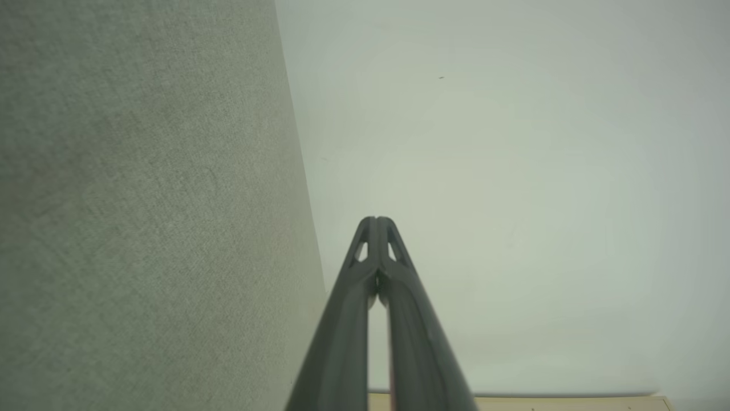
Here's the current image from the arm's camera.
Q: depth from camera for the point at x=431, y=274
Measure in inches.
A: 32.2 in or so.
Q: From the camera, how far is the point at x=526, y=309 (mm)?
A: Its depth is about 829 mm.
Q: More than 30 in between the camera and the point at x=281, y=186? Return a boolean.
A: false
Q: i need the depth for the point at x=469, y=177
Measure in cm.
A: That's 64.2 cm.
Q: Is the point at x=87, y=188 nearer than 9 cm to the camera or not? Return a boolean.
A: false
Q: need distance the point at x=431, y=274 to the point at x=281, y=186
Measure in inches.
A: 24.6 in or so.
